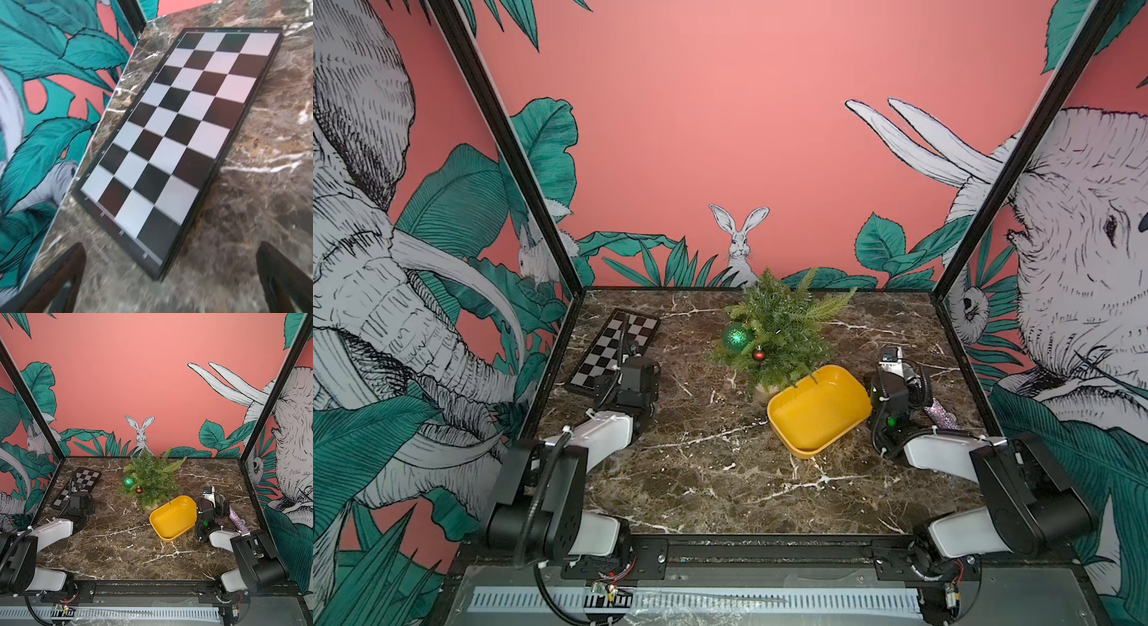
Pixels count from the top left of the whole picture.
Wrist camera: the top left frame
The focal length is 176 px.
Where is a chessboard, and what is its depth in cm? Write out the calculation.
Location: (179, 129)
Opposite edges: (115, 240), (223, 28)
Apparent size = sqrt((223 - 115)^2 + (240 - 28)^2) = 238 px
True size ≈ 27.6 cm
Distance from the camera = focal length * true size / apparent size = 176 * 27.6 / 238 = 20.4 cm
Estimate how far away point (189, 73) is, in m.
0.227
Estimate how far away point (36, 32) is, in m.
0.260
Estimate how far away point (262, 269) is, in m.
0.091
